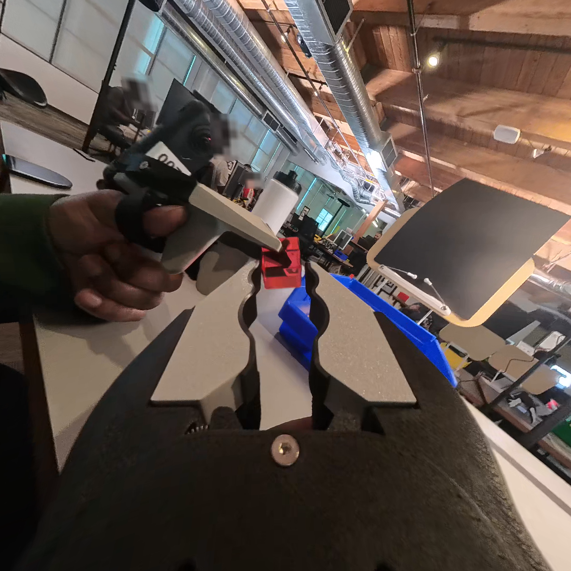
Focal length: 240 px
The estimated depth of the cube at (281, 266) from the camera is 6 inches.
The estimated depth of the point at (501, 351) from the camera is 66 inches.
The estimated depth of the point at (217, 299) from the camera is 4 inches.
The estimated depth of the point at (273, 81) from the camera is 183 inches.
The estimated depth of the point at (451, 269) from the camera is 25 inches.
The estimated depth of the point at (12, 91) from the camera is 15 inches.
